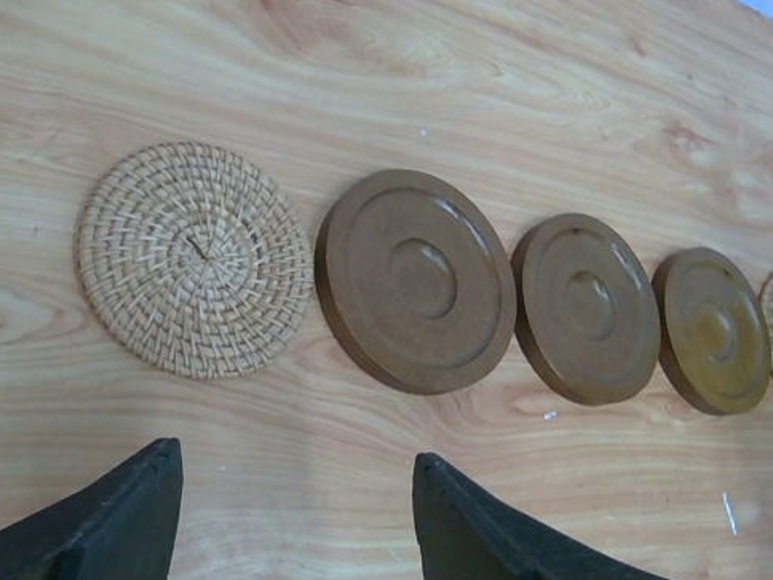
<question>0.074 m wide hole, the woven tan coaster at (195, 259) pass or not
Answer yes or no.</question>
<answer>No</answer>
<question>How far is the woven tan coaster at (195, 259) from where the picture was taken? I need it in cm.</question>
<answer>25.2 cm</answer>
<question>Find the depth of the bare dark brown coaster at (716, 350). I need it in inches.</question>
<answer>15.5 in</answer>
